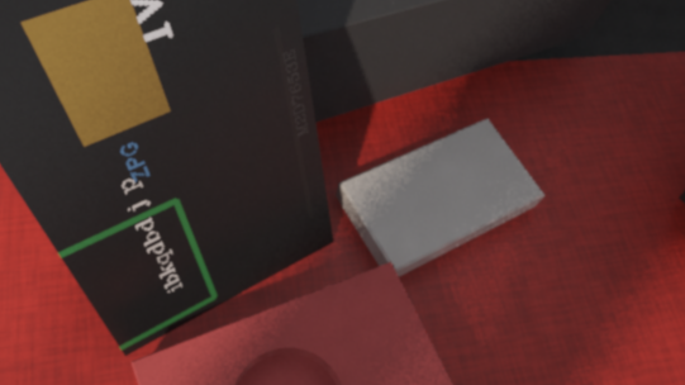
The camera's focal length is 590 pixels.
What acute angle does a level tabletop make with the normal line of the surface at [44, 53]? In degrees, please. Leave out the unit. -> 24
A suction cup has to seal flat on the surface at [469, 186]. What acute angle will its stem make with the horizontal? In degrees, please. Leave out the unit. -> 90
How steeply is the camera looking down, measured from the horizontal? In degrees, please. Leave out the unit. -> 60
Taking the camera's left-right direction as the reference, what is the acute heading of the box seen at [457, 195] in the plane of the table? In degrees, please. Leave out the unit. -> 30
